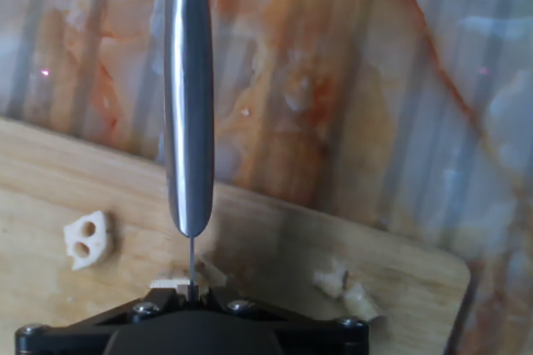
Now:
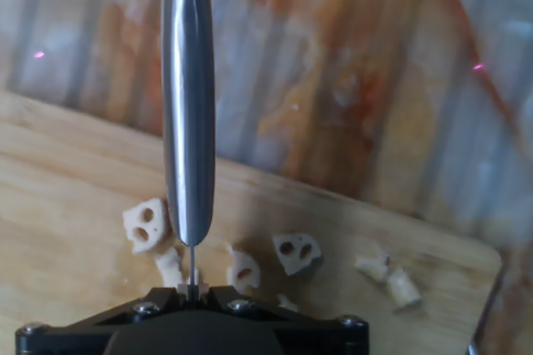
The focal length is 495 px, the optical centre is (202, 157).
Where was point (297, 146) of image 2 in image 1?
[248, 154]
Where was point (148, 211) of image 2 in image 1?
[91, 225]
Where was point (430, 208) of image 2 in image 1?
[393, 218]
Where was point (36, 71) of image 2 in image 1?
out of view
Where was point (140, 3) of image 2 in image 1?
[82, 9]
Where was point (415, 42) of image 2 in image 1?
[370, 42]
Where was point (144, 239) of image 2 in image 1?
[86, 254]
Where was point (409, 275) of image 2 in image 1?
[368, 291]
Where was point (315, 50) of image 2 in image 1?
[265, 52]
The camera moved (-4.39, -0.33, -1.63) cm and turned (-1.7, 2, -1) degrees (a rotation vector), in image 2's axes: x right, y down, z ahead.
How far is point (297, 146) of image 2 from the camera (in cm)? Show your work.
In image 1: (248, 154)
Lens distortion: small
Corrected for the turn = (248, 154) rotated by (1.7, -2, 1) degrees = (231, 140)
Shift in x = 231 - 297 = -66 px
Pixels from centre = 231 - 202 = 29 px
Depth = (focal length * move right - pixels from centre * move ahead) / shift = (495 * (-4.39) - 29 * (-1.63)) / (-66) = (-2173.05 - (-47.27)) / (-66) = -2125.78 / (-66) = 32.2 cm
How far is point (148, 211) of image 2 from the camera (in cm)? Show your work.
In image 1: (91, 225)
Lens distortion: small
Corrected for the turn = (91, 225) rotated by (1.7, -2, 1) degrees = (72, 209)
Shift in x = 72 - 148 = -76 px
Pixels from centre = 72 - 202 = -130 px
Depth = (focal length * move right - pixels from centre * move ahead) / shift = (495 * (-4.39) - (-130) * (-1.63)) / (-76) = (-2173.05 - 211.9) / (-76) = -2384.95 / (-76) = 31.4 cm
